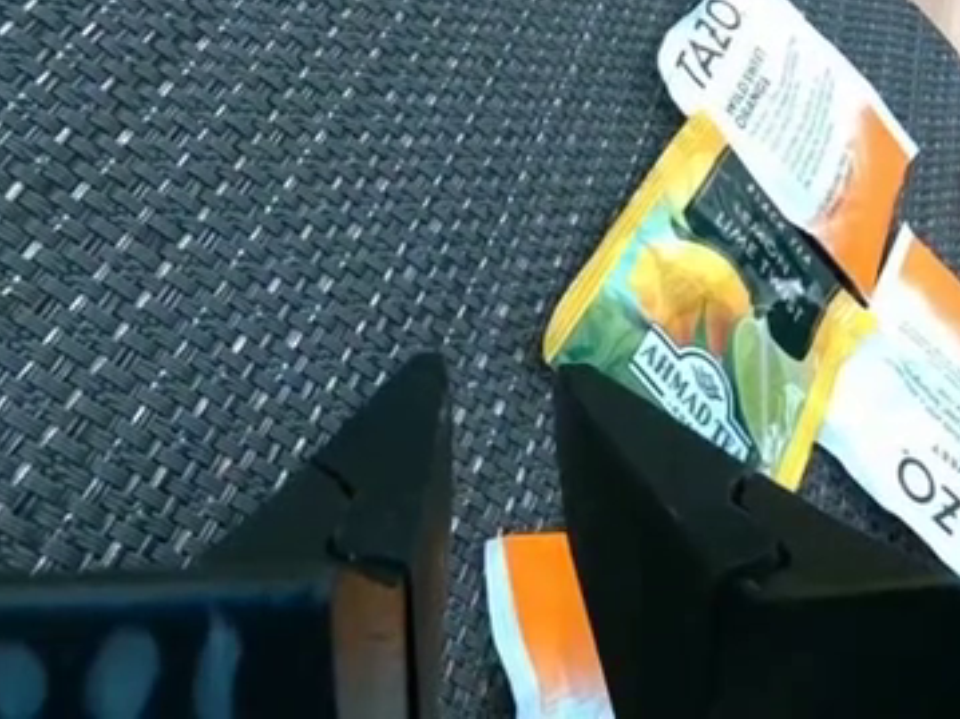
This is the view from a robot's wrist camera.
Which of the gripper's sides, right or left, faces away from the green-and-yellow packet at pixel x=709, y=319 from the wrist camera's view?
[A] right
[B] left
[B] left
If this picture were rotated 90 degrees counterclockwise, which of the white-and-orange tea packet at pixel x=790, y=105 or the green-and-yellow packet at pixel x=709, y=319 would be further left?
[A] the green-and-yellow packet
[B] the white-and-orange tea packet
[B] the white-and-orange tea packet
If you ran np.fliplr on the photo, which side would the green-and-yellow packet at pixel x=709, y=319 appear on, right or left?
[A] right
[B] left
[B] left
